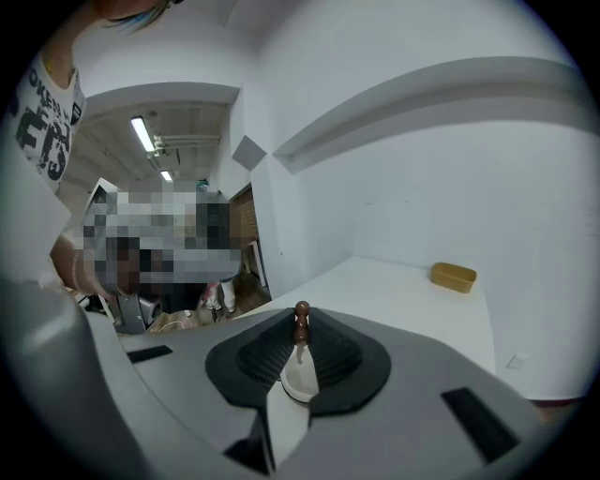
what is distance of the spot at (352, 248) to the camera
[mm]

about 776 millimeters

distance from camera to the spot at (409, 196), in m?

about 0.493 meters

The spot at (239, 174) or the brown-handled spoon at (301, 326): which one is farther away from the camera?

the spot at (239, 174)

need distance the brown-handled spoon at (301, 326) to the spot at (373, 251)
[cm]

about 68.5 centimeters

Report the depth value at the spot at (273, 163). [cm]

about 95.2 centimeters

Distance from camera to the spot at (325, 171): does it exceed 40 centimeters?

yes

